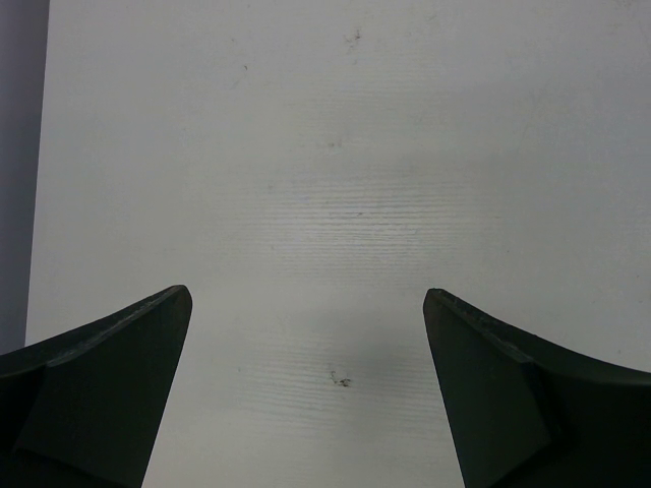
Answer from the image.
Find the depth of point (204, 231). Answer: about 32.8 centimeters
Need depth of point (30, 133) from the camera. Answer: about 38.2 centimeters
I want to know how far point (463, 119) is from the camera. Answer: about 30.1 centimeters
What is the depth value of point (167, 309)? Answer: about 13.1 centimeters
